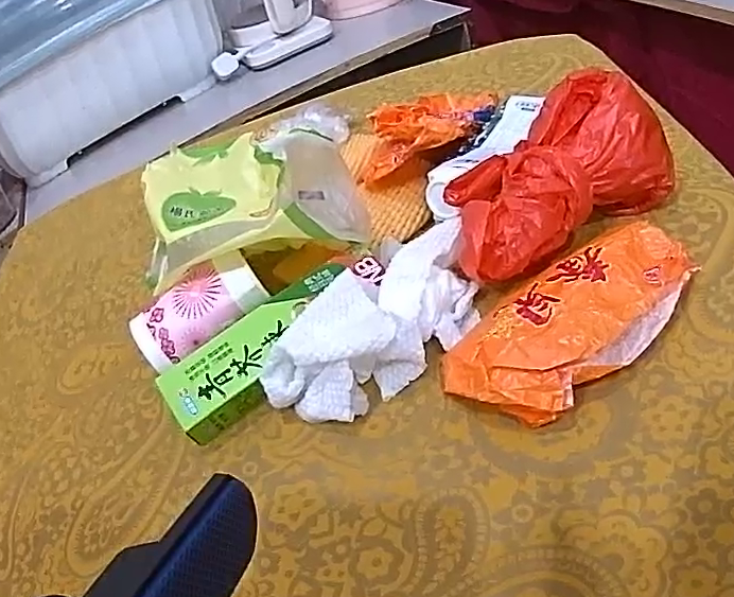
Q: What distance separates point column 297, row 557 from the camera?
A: 288 mm
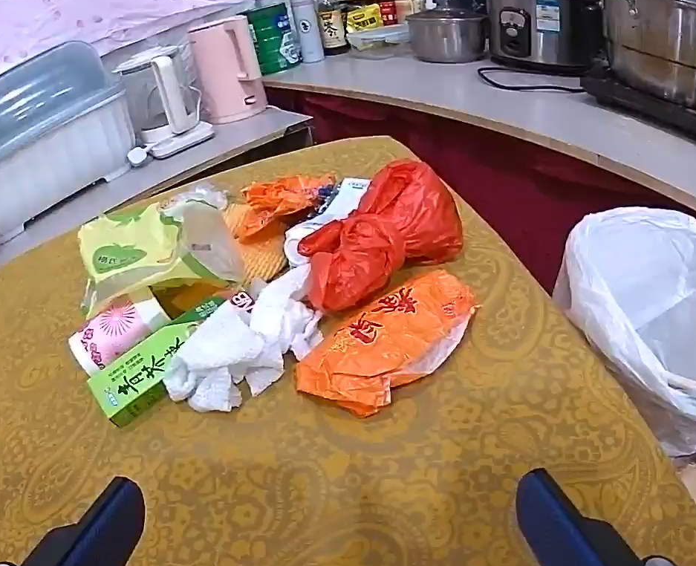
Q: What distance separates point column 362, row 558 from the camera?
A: 215 mm
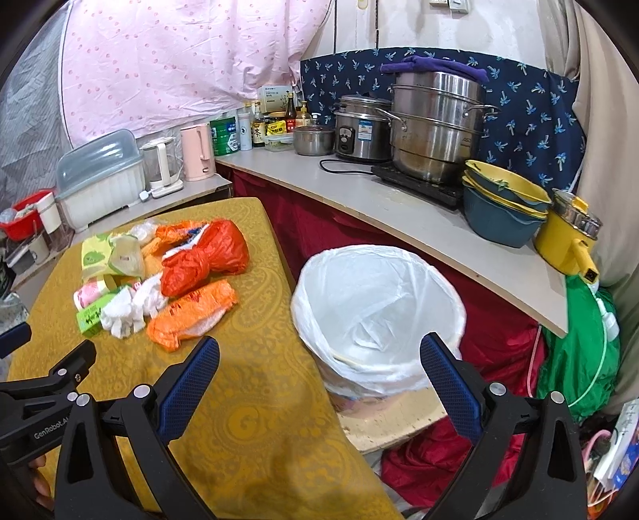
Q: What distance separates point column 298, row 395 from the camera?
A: 243 mm
